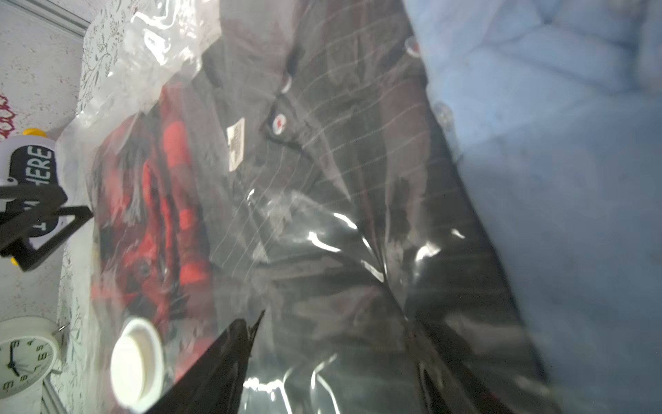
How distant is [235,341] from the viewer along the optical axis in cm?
8.3

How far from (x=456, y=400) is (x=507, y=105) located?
0.297ft

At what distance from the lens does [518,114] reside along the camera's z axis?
8.2 centimetres

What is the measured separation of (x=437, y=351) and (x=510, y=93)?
3.45 inches

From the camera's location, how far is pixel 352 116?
116 millimetres

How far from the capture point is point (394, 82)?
0.349ft

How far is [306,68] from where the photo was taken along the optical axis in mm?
133

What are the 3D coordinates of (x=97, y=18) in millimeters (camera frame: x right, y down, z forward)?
(-468, -350, 469)

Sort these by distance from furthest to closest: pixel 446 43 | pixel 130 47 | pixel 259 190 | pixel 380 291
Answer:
pixel 130 47 > pixel 259 190 > pixel 380 291 > pixel 446 43

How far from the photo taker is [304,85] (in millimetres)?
133

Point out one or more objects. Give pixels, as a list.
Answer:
- white alarm clock [24,354]

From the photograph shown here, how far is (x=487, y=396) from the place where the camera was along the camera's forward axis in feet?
0.201

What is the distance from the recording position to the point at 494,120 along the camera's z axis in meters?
0.086

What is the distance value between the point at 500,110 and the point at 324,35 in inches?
3.70

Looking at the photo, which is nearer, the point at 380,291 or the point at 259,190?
the point at 380,291

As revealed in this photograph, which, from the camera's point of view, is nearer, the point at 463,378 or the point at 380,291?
the point at 463,378

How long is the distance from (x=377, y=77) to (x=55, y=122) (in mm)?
756

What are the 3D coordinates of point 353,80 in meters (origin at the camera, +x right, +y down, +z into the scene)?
(0.013, -0.058, 0.116)
